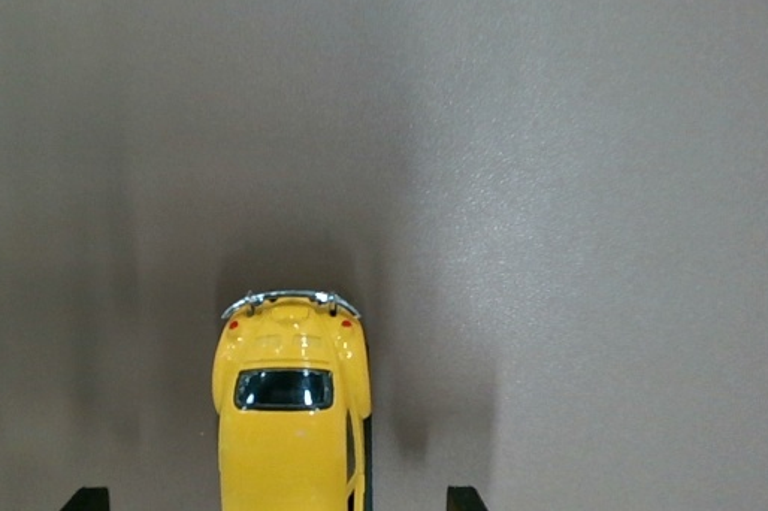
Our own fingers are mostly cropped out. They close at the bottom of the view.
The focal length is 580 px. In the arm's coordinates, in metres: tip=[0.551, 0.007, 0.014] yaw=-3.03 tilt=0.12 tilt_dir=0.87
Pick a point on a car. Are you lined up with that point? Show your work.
Car: at (295, 469)
Spot straight below the gripper: (279, 498)
Offset right in the image: about 0.007 m
Offset up in the image: about 0.014 m
Image right, in the arm's axes = (cos(yaw), sin(yaw)) = (cos(-3.03), sin(-3.03)) = (-0.994, -0.111)
Image up, in the arm's axes = (-sin(yaw), cos(yaw)) = (0.111, -0.994)
Move = offset right * image right + offset up * image up = 0.007 * (-0.994, -0.111) + 0.014 * (0.111, -0.994) = (-0.005, -0.015) m
Goal = tip + move = (0.551, 0.007) + (-0.005, -0.015) = (0.546, -0.008) m
Distance to move = sqrt((-0.005)^2 + (-0.015)^2) = 0.016 m
Lined up (within 0.02 m)? 0.016 < 0.02, so yes
